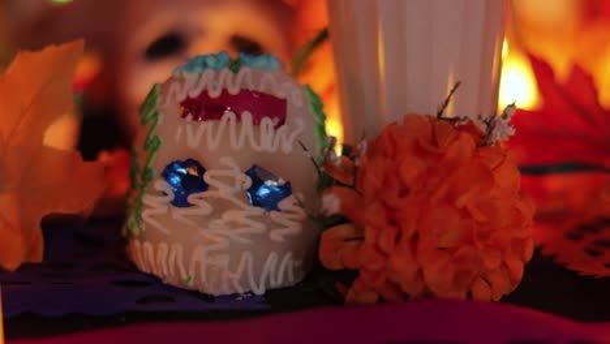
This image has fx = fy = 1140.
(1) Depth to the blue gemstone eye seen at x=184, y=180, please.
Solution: ~35.1 centimetres
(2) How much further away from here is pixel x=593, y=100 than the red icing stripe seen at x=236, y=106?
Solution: ~12.4 centimetres
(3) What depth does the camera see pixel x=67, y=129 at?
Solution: ~44.8 centimetres
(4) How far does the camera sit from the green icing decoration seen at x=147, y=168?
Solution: ~36.1 centimetres
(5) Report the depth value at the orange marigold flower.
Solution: ~32.7 centimetres
